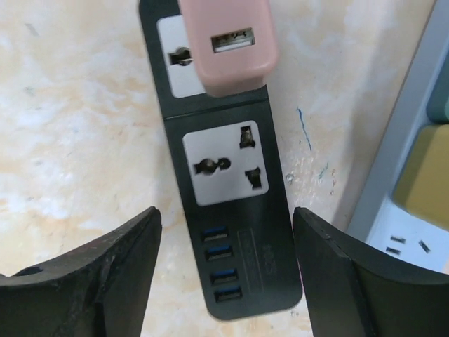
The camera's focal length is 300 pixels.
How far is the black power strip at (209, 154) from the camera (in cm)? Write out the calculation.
Physical span ~ 4.8 cm
Endpoints: (173, 163), (276, 140)
Span in pixels = sqrt((276 - 173)**2 + (163 - 140)**2) = 106 px
Distance from the camera = focal length * physical span / span in pixels = 300 * 4.8 / 106 = 13.6 cm
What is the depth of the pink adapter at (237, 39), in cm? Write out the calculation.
Physical span ~ 2.5 cm
Endpoints: (190, 50), (275, 32)
Span in pixels = sqrt((275 - 190)**2 + (50 - 32)**2) = 87 px
Distance from the camera = focal length * physical span / span in pixels = 300 * 2.5 / 87 = 8.6 cm
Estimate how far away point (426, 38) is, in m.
0.155
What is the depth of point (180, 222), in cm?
17.3
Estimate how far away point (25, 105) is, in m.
0.161
